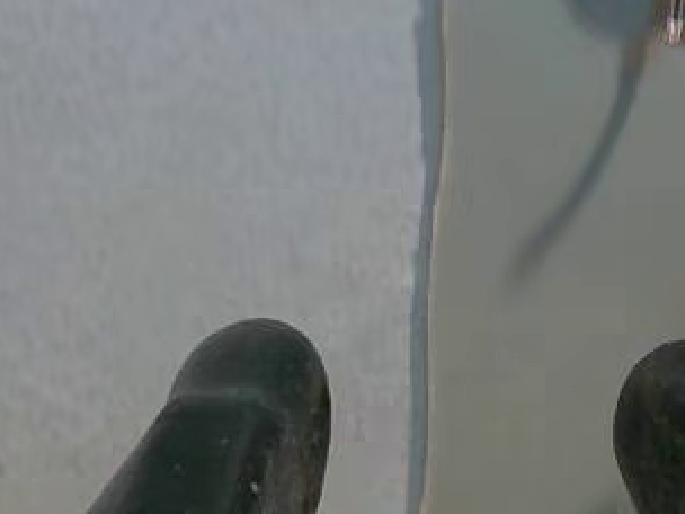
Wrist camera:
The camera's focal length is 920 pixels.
Q1. How much distance separates the camera from pixel (93,280)? Answer in a sentence.
A1. Pixel (93,280) sits about 20.3 centimeters away.

Q2. How far does the camera sit from pixel (138,80)? Answer in a sentence.
A2. It's about 19.6 centimeters away.

Q3. For this image, is pixel (19,32) less than 44 centimeters away from the camera? True or false?
A3. true

Q4. i need the depth for pixel (25,61)
Tell me briefly.
A4. Close to 19.4 centimeters.

